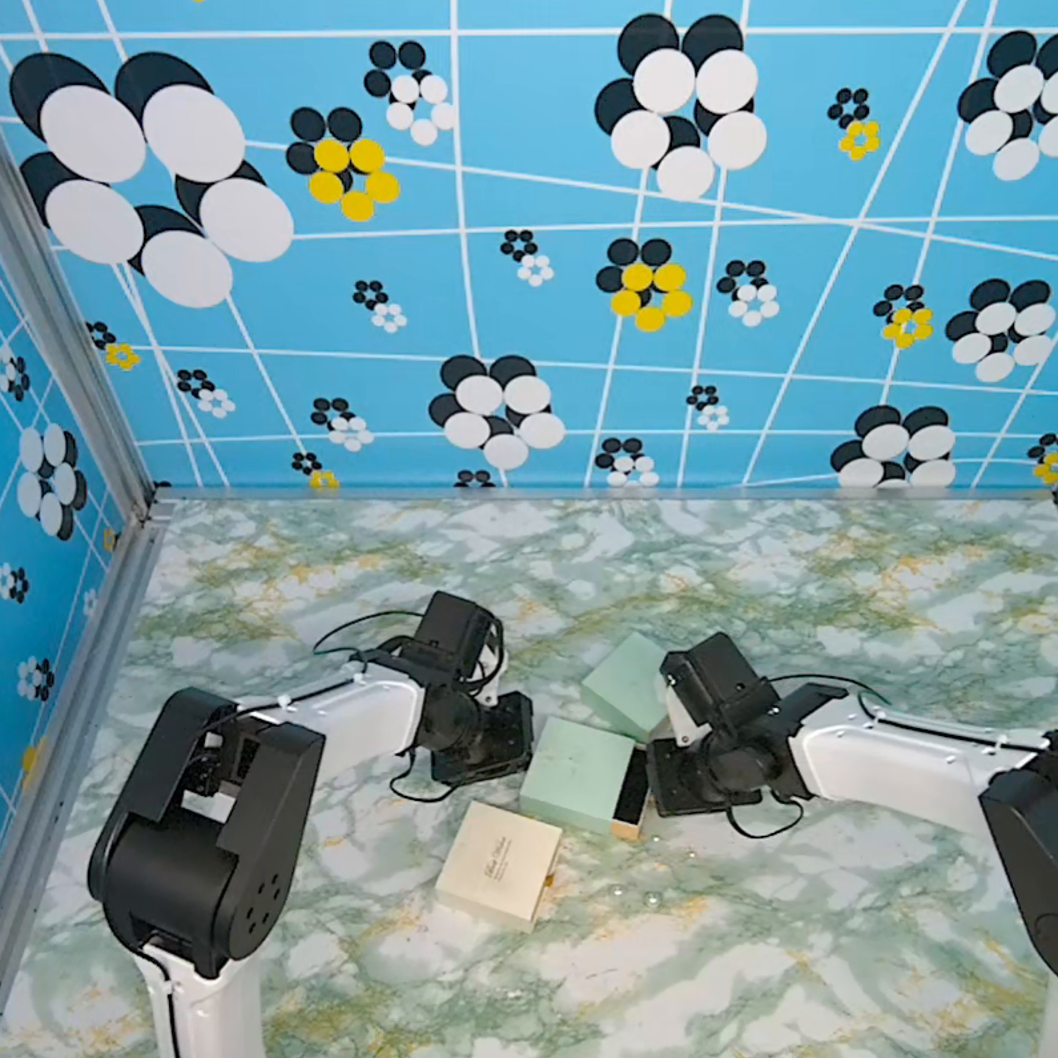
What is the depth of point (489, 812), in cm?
91.5
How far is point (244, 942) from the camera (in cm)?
52.4
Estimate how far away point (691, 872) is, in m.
0.921
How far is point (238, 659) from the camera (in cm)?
108.1
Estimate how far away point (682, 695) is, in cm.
80.4
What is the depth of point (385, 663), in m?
0.748
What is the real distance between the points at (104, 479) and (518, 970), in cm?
77.7
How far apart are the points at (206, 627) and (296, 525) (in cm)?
17.3
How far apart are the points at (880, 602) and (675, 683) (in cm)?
42.9
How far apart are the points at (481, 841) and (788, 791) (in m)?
0.317
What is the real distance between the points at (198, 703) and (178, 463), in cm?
76.1
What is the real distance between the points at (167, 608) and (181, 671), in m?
0.093
